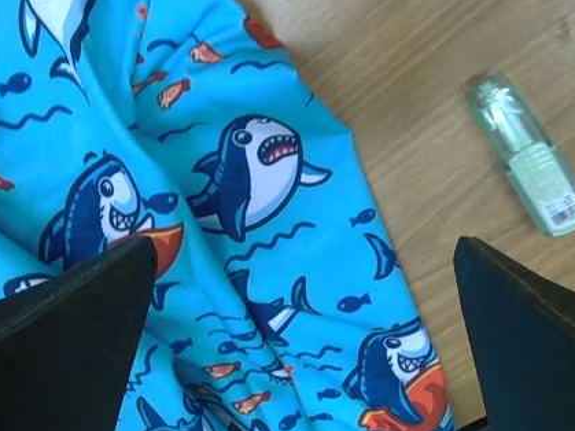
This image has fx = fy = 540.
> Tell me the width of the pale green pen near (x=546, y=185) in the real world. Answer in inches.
The pale green pen near (x=546, y=185) is approximately 0.9 in in width.
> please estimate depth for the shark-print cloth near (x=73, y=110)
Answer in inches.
The shark-print cloth near (x=73, y=110) is at a depth of 9.1 in.
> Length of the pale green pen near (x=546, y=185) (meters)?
Measured along its longest side, the pale green pen near (x=546, y=185) is about 0.085 m.
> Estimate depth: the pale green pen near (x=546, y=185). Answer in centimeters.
The z-distance from the camera to the pale green pen near (x=546, y=185) is 25.0 cm.
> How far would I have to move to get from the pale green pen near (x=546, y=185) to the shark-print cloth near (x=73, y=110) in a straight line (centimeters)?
The vector from the pale green pen near (x=546, y=185) to the shark-print cloth near (x=73, y=110) has a length of 21.6 cm.
